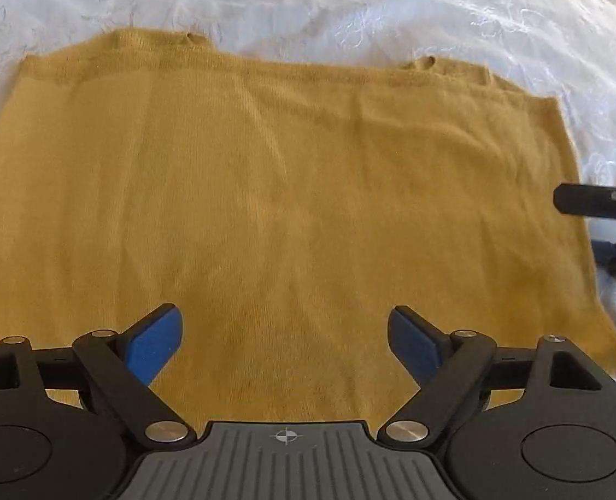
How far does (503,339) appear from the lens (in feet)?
0.68

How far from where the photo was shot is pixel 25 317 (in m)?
0.17

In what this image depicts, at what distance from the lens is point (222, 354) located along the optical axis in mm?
180

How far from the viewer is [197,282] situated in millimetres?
189

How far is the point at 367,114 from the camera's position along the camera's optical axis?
0.24 meters

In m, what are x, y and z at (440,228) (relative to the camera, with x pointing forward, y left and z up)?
(0.223, -0.075, 0.011)

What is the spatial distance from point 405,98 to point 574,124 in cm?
18.5

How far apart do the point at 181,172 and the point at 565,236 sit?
0.829 feet

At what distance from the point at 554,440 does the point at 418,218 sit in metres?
0.17

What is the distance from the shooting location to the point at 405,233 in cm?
21.7

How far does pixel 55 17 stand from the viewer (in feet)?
0.77

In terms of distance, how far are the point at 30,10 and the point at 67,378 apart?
324 millimetres

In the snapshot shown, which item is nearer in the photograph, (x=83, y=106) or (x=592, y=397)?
(x=592, y=397)

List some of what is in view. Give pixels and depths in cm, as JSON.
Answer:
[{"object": "mustard-yellow knit garment", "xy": [280, 202], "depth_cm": 21.2}]

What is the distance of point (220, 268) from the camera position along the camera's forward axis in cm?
19.3

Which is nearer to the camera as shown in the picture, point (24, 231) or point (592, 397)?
point (592, 397)

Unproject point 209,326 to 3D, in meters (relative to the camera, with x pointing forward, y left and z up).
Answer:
(0.184, 0.045, -0.036)

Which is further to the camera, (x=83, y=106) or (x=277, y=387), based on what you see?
(x=83, y=106)
